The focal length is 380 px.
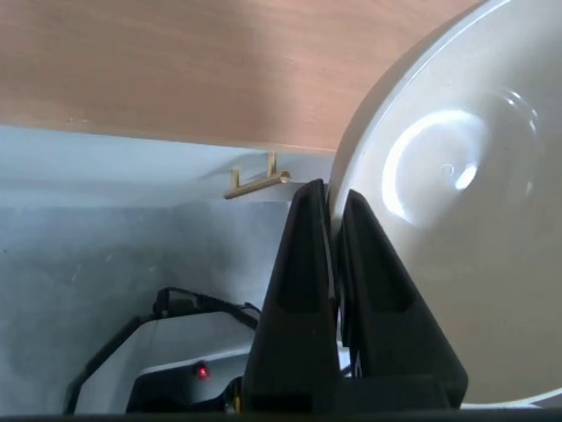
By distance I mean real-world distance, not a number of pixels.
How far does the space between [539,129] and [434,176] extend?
47 millimetres

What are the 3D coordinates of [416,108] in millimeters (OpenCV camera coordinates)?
(50, -38, 139)

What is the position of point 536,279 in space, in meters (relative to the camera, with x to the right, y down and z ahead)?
(0.112, 0.030, 0.160)

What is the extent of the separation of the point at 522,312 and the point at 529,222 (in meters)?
0.040

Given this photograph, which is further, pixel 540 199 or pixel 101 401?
pixel 101 401

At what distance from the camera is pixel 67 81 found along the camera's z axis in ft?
0.628

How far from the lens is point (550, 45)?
130mm

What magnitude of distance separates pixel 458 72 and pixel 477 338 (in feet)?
0.347

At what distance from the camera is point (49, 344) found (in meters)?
0.770

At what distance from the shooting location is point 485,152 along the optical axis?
0.522 ft

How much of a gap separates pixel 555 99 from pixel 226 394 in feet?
2.646

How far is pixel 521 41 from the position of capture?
126mm

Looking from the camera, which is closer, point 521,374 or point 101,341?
point 521,374

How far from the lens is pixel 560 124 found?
0.151m

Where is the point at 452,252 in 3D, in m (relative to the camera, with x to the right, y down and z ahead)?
(0.077, 0.019, 0.167)

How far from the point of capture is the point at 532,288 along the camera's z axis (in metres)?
0.159

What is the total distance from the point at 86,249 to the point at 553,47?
840 mm

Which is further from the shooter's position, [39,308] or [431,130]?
[39,308]

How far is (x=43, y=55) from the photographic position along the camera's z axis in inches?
7.33

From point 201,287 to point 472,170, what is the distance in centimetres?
84.3

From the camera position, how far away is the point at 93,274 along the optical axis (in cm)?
80.4
